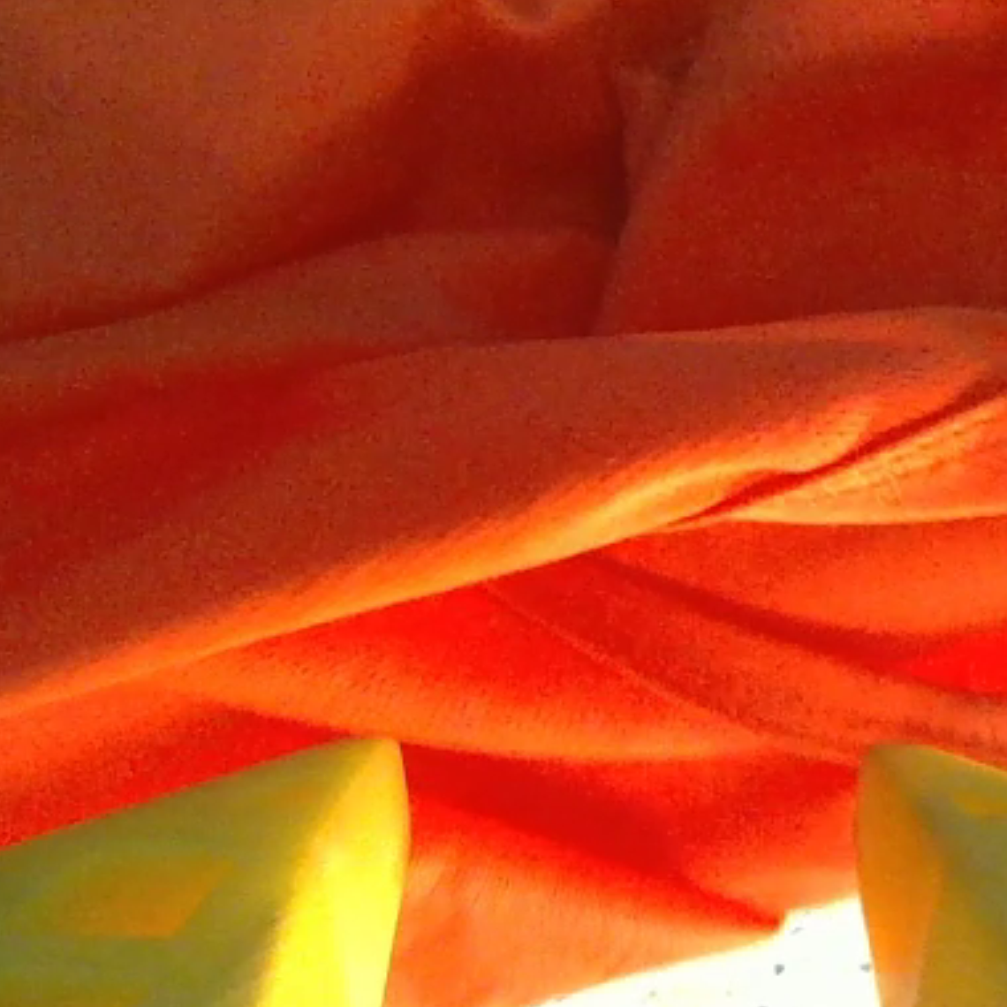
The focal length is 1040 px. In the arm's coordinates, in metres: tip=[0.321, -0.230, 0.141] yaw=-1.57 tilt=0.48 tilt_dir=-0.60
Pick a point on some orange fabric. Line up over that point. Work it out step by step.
Orange fabric: at (658, 300)
Going straight down, the gripper lands at: (520, 628)
Gap right in the image ≈ 0.027 m
Gap up in the image ≈ 0.048 m
Image right, in the arm's axes = (cos(yaw), sin(yaw)) = (cos(-1.57), sin(-1.57)) = (0.001, -1.000)
Image up, in the arm's axes = (-sin(yaw), cos(yaw)) = (1.000, 0.001)
Move = gap right × image right + gap up × image up = 0.027 × (0.001, -1.000) + 0.048 × (1.000, 0.001) = (0.048, -0.027) m
Target = tip + move = (0.321, -0.230) + (0.048, -0.027) = (0.369, -0.257) m
Length of the move = √(0.048² + (-0.027)²) = 0.055 m
Already lined up (within 0.02 m)? 0.055 ≥ 0.02, so no
